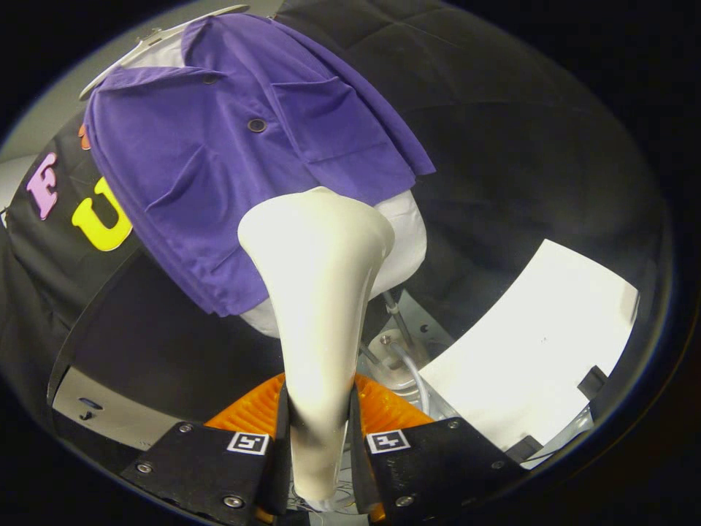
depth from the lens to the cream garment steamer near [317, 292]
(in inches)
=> 4.5
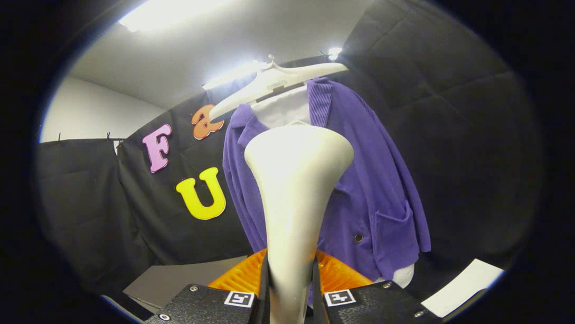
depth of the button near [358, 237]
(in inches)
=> 11.4
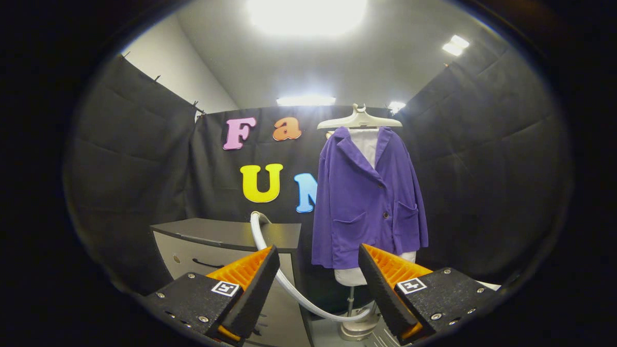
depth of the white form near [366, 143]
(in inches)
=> 25.2
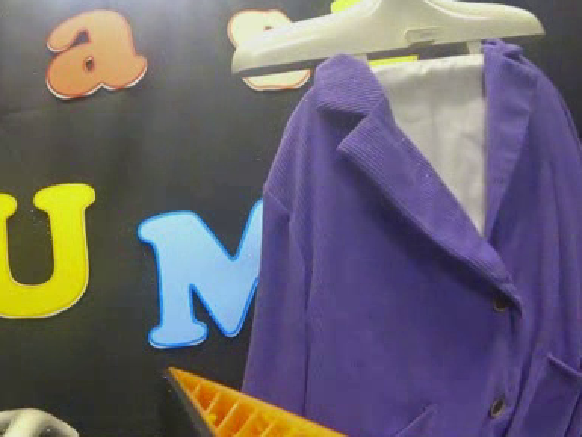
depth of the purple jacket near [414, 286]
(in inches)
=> 16.9
